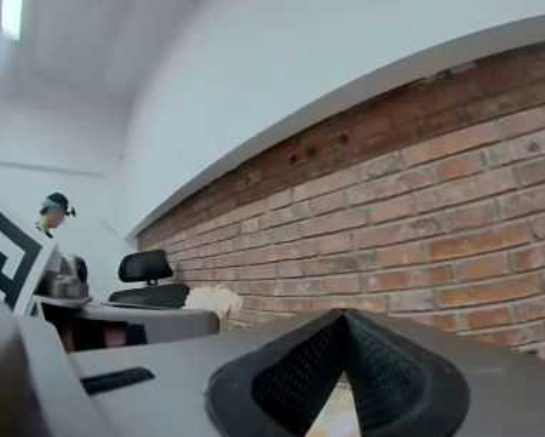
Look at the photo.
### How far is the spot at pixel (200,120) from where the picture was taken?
92.7 centimetres

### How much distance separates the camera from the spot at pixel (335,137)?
59.6 centimetres

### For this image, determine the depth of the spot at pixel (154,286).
133.2 centimetres

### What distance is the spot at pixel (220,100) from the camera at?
80.8 centimetres

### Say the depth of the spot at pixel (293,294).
72.2 centimetres

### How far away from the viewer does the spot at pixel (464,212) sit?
34.8 centimetres

